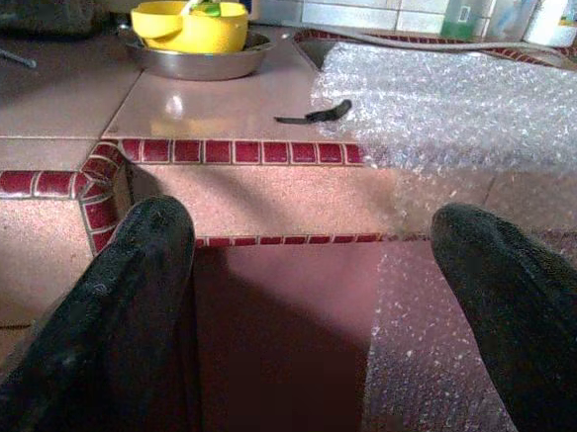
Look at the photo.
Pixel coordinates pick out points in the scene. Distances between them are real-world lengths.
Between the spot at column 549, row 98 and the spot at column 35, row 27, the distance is 53.8 centimetres.
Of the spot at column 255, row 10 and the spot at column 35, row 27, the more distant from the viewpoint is the spot at column 255, row 10.
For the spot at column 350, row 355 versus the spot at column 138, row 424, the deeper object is the spot at column 350, row 355.
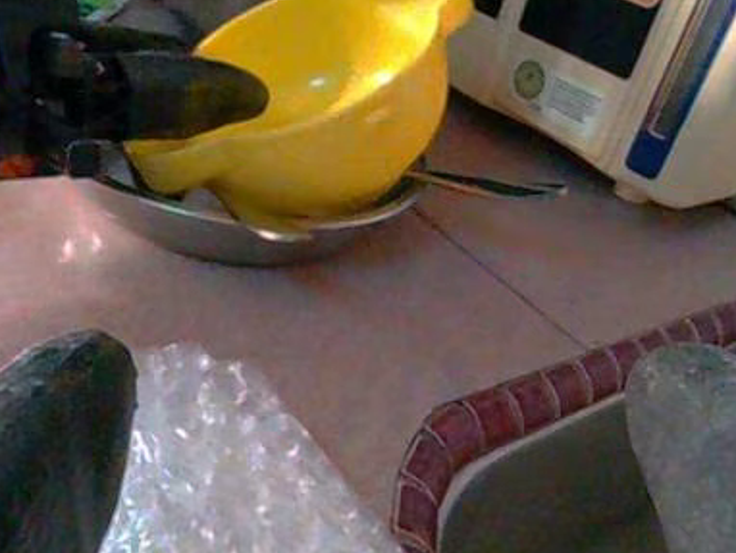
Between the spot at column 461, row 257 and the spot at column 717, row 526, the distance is 25.8 centimetres.
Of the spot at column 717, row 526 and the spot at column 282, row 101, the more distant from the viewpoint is the spot at column 282, row 101.
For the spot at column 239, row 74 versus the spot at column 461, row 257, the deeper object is the spot at column 461, row 257.
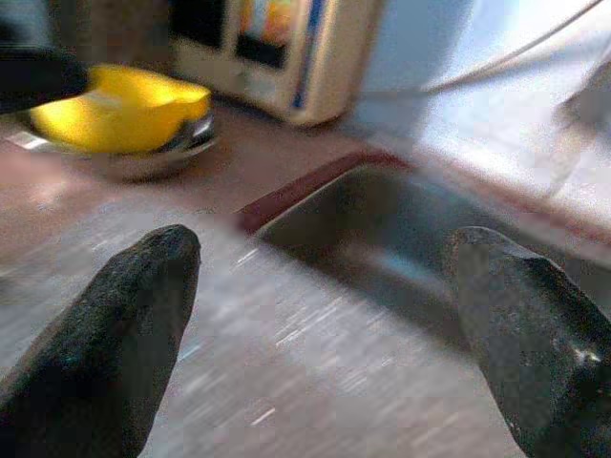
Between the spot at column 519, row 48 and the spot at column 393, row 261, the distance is 29.8 centimetres.
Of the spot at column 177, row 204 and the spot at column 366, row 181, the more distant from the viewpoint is the spot at column 366, row 181.
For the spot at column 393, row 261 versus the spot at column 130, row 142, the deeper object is the spot at column 393, row 261.
